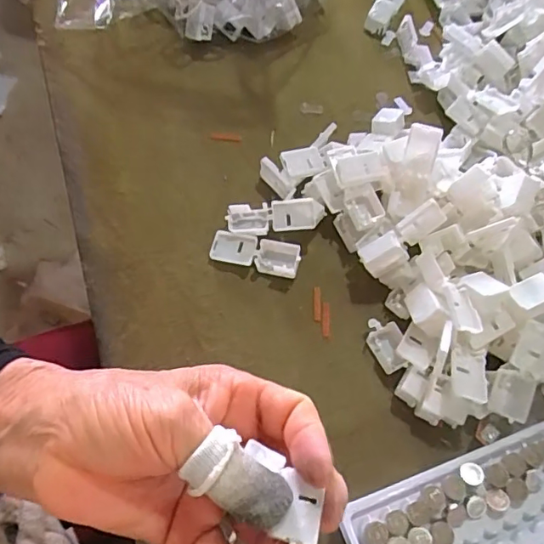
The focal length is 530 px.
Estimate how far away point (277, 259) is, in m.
0.330
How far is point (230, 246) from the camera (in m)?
0.336
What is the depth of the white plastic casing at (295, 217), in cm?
34.1
